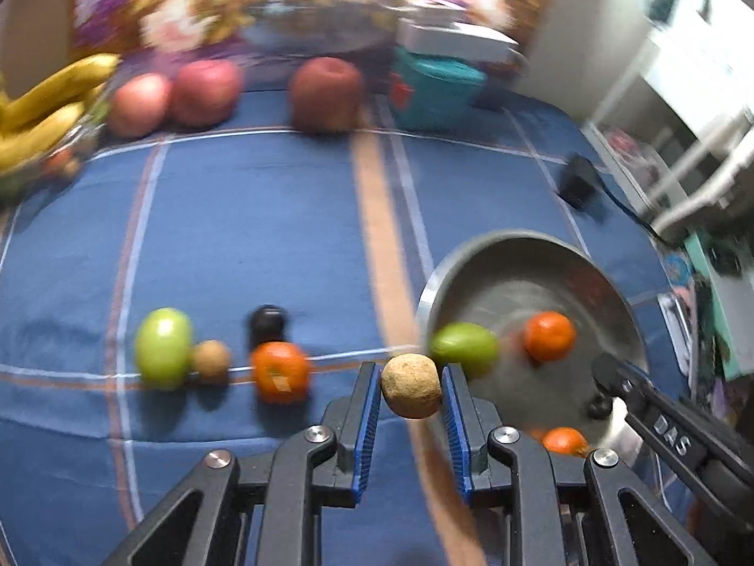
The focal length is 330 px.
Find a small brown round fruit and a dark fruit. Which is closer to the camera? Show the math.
Small brown round fruit: at (411, 385), depth ~ 11.4 cm
Dark fruit: at (267, 323), depth ~ 18.4 cm
Depths: 11.4 < 18.4
Closer to the camera: small brown round fruit
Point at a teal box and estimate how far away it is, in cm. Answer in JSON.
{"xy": [434, 89], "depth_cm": 29.1}
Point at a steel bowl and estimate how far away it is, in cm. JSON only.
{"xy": [601, 282], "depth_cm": 27.5}
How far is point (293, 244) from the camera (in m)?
0.23
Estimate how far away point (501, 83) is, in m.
0.38
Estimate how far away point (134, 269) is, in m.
0.18
